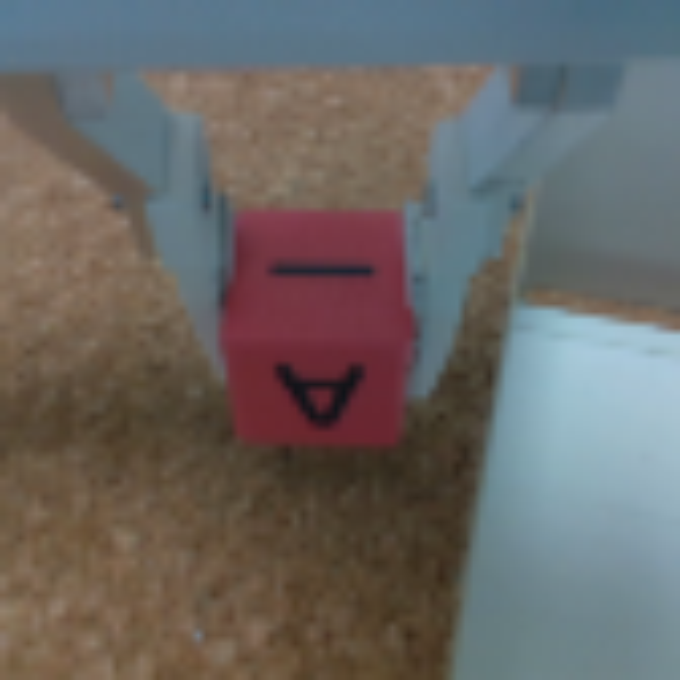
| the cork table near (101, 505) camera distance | 193 mm |
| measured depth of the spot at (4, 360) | 217 mm |
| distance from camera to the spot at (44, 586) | 182 mm |
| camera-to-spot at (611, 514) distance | 324 mm |
